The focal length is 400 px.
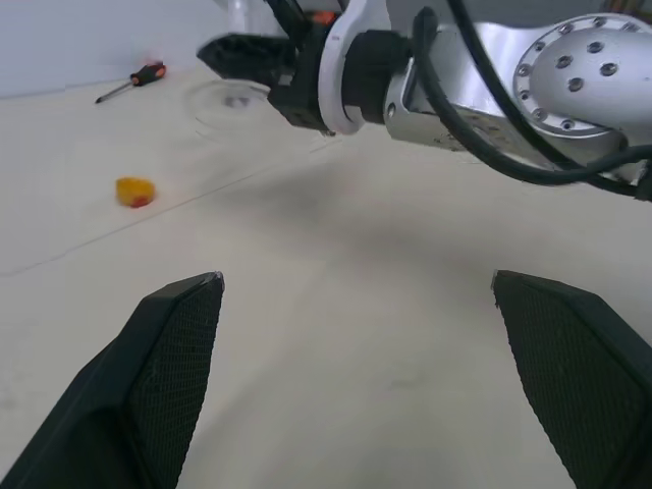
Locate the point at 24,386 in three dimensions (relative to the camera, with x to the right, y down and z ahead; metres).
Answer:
(-0.147, 0.070, 0.197)

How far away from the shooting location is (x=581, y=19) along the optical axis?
0.603ft

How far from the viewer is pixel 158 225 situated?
1.060 feet

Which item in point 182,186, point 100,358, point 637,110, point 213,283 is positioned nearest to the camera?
point 100,358

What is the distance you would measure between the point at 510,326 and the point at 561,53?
152 mm

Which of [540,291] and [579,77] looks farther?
[579,77]

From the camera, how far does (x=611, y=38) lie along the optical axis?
176 mm

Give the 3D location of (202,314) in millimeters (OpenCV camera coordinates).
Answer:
(-26, 15, 87)

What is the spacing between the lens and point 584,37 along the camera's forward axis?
18.0 cm

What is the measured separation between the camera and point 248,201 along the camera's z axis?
14.41 inches

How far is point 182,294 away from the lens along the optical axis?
0.08 m

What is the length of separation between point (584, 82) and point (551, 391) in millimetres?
158

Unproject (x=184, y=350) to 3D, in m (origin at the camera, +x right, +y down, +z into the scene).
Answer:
(-0.026, 0.020, 0.076)

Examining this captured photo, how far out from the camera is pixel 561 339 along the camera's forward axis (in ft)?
0.24

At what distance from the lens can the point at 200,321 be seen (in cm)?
8.5

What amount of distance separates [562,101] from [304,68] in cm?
13.5

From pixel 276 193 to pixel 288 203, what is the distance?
0.02 metres

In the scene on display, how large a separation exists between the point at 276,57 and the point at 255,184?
0.17 m

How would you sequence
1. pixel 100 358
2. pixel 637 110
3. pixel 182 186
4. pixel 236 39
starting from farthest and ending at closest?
pixel 182 186
pixel 236 39
pixel 637 110
pixel 100 358

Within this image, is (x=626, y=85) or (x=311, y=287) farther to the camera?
(x=311, y=287)

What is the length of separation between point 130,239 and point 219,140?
209mm

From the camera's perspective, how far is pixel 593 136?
180 millimetres

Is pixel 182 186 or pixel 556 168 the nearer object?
pixel 556 168
